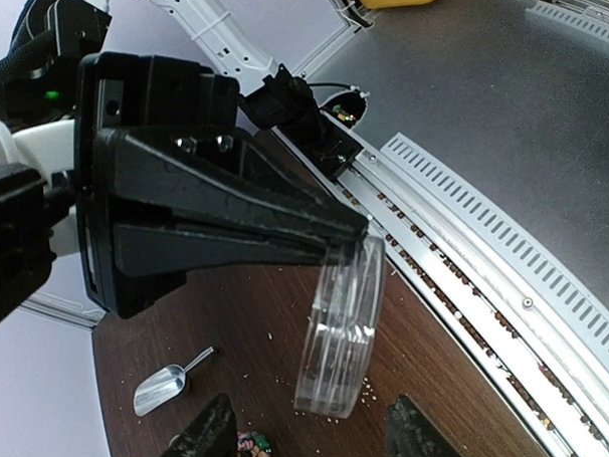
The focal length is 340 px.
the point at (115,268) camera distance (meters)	0.11
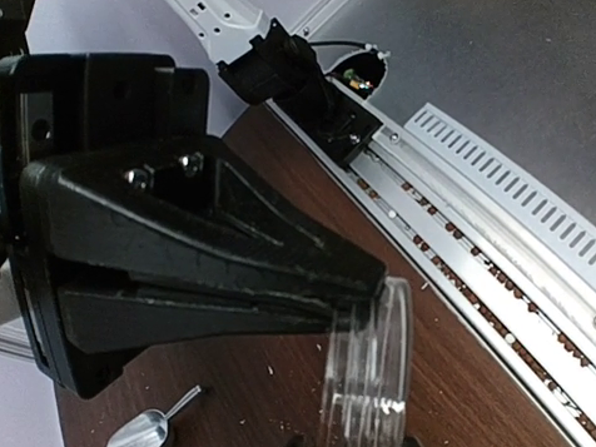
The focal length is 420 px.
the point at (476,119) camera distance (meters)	0.38
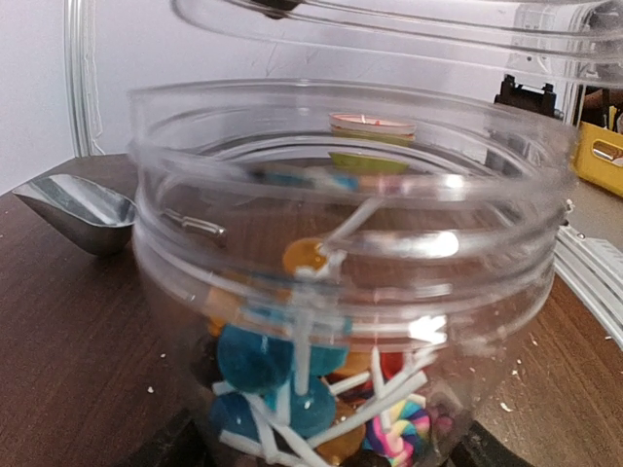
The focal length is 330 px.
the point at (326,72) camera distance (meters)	0.52
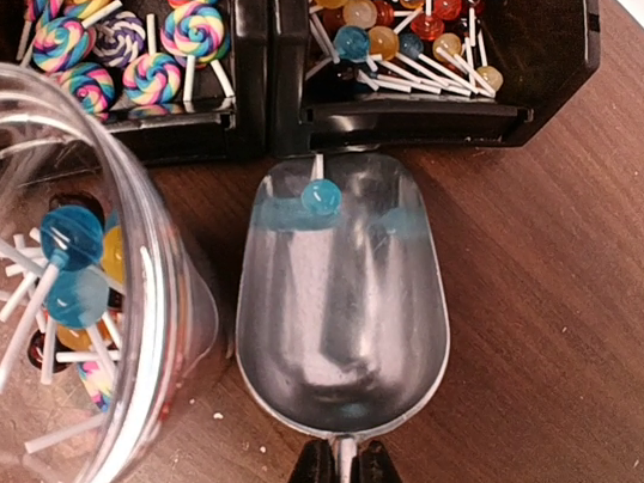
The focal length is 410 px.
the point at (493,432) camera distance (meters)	0.15
